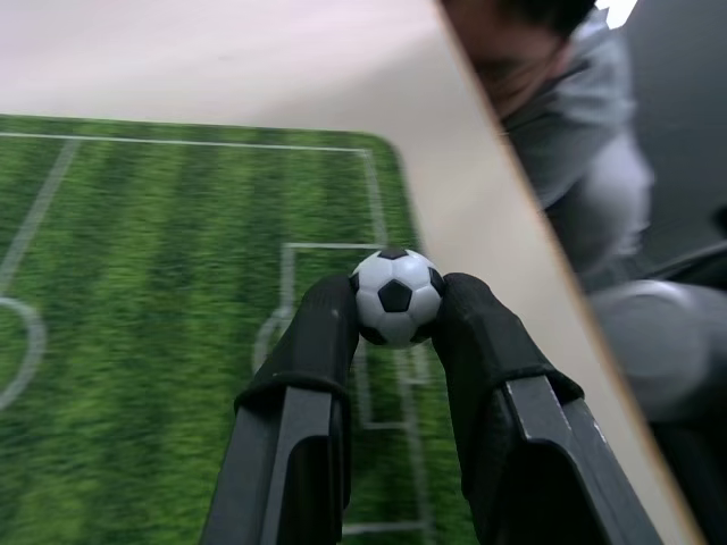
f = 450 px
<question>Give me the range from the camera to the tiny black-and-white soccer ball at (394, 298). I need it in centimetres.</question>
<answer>It's about 9 cm away.</answer>
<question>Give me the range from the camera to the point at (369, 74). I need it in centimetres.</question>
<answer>It's about 20 cm away.</answer>
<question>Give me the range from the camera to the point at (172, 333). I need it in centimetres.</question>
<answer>It's about 12 cm away.</answer>
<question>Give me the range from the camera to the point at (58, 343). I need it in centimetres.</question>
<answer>It's about 11 cm away.</answer>
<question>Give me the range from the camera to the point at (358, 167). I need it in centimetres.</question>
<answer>It's about 16 cm away.</answer>
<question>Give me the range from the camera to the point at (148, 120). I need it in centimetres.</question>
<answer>It's about 17 cm away.</answer>
